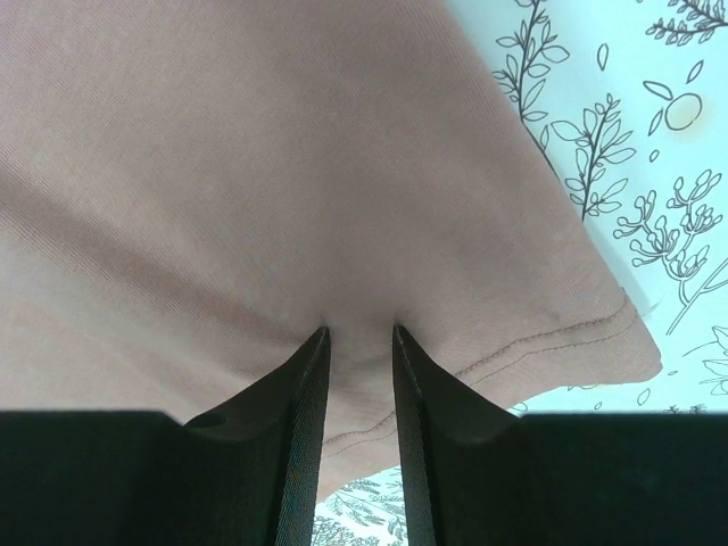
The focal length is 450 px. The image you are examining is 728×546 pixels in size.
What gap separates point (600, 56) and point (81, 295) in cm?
15.8

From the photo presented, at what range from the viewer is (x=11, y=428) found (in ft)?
0.11

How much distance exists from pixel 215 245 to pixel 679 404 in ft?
0.62

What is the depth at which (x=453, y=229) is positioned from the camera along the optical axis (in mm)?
129

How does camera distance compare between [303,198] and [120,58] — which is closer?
[120,58]

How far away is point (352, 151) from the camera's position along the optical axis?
4.61 inches

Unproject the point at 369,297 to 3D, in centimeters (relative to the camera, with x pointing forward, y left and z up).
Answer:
(14.4, -0.2, -0.6)

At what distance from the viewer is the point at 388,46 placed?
0.10 m

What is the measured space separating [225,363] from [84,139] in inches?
3.22

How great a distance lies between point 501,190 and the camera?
4.76 inches

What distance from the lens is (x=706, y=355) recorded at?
0.537ft

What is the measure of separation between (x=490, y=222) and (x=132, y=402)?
14.8cm

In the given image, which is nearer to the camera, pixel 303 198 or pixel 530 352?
pixel 303 198

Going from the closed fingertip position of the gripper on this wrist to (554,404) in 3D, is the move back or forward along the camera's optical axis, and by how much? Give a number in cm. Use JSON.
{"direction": "forward", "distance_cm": 2.8}

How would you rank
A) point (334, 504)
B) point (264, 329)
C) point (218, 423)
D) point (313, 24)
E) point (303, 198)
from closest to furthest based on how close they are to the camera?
point (218, 423)
point (313, 24)
point (303, 198)
point (264, 329)
point (334, 504)

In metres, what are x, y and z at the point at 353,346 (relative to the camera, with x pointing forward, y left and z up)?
(0.155, 0.004, -0.024)

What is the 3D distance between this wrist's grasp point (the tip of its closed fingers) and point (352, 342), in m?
0.007

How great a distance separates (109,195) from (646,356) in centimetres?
17.4

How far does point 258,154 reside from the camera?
0.12m

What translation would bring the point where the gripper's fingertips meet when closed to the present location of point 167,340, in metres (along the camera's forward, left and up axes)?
(0.000, 0.065, -0.002)

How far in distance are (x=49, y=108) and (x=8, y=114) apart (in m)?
0.01

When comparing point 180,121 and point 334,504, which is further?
point 334,504

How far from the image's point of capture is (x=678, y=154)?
0.389ft

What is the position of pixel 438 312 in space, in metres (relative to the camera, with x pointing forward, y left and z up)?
(0.146, -0.024, -0.011)

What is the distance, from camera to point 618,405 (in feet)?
0.59

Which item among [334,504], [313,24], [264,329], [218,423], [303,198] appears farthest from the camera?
[334,504]

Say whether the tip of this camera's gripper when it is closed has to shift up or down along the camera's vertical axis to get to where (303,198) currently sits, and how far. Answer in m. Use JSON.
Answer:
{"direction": "up", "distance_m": 0.041}
